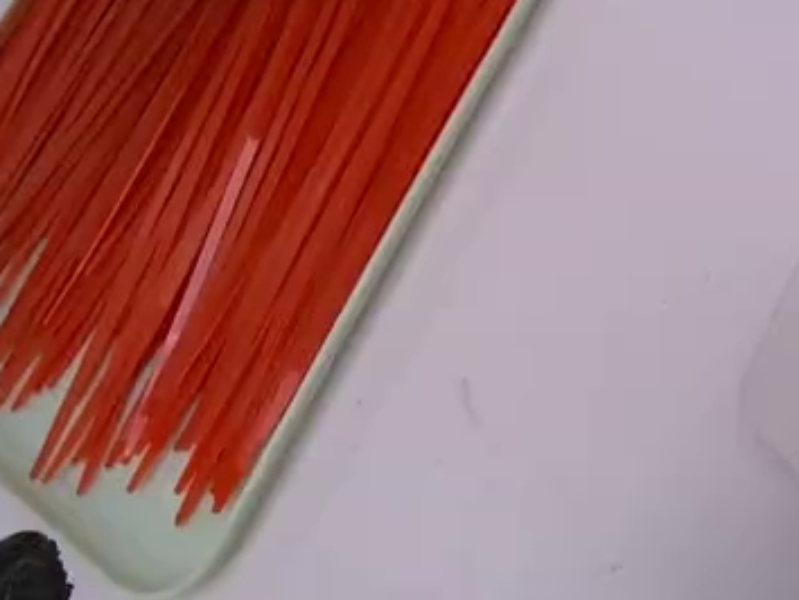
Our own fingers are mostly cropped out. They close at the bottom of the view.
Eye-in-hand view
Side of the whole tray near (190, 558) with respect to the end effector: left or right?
left
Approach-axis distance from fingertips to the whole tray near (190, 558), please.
167 millimeters
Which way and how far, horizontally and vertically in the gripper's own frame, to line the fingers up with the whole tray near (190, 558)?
left by 107 millimeters, then down by 165 millimeters
